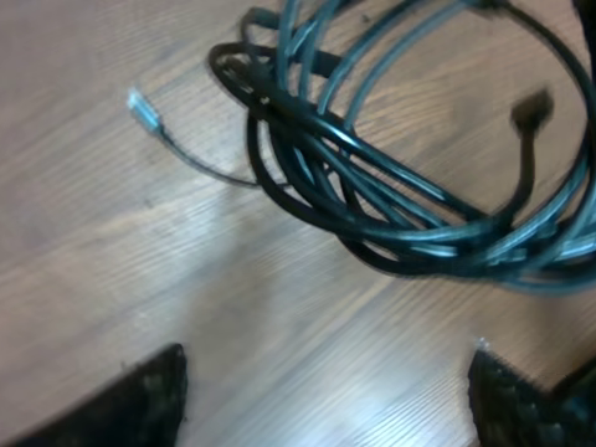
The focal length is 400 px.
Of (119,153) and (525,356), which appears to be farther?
(525,356)

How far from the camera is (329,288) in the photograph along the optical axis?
385 mm

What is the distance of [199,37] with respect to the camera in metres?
0.387

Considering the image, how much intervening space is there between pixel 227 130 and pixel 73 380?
0.249m

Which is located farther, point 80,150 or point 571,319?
point 571,319

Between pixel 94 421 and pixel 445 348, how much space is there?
1.282ft

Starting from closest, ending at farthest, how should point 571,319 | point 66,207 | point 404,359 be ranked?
point 66,207
point 404,359
point 571,319

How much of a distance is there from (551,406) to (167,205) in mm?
349

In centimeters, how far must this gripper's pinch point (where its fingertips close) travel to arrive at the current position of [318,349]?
29.7

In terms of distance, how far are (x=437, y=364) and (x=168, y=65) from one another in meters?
0.387

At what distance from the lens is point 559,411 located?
0.060 meters

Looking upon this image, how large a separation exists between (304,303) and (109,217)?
18.7 centimetres

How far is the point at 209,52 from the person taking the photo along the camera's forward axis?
387 millimetres

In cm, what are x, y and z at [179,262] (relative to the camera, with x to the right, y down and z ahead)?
(-10.4, 3.5, 36.8)

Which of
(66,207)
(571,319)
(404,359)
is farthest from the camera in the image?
(571,319)

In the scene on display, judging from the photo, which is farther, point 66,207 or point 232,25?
point 232,25

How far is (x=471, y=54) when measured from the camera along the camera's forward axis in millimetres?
429

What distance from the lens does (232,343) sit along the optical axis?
368mm

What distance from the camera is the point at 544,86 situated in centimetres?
44.0

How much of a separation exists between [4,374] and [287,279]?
23.7cm

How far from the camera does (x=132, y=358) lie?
1.167 ft

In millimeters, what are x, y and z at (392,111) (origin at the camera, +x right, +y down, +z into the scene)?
(98, -116, 409)

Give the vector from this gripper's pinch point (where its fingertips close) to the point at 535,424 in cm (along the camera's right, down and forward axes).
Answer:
(3.1, -0.1, -3.2)

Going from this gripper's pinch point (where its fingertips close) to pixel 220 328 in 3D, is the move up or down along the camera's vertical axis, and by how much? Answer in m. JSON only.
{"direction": "down", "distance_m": 0.060}

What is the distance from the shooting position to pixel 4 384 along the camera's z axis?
1.120 feet

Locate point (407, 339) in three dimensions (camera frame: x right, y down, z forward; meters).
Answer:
(0.109, 0.115, 0.392)

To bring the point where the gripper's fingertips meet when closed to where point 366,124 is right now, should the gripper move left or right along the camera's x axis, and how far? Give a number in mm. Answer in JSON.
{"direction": "right", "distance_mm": 62}
